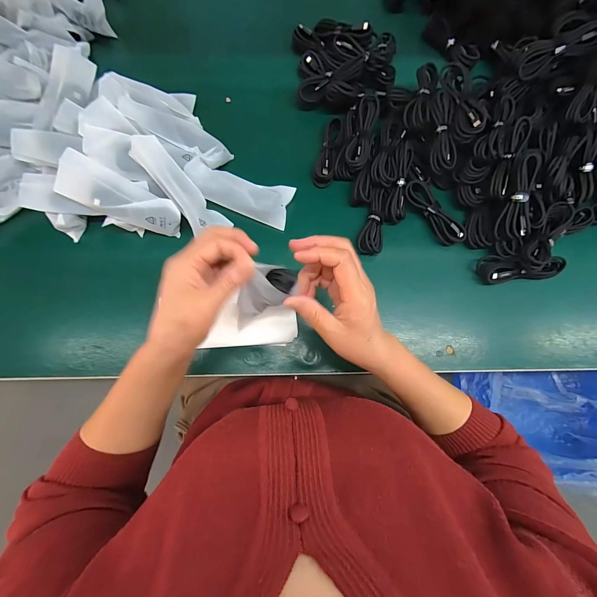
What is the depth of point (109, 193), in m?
0.357
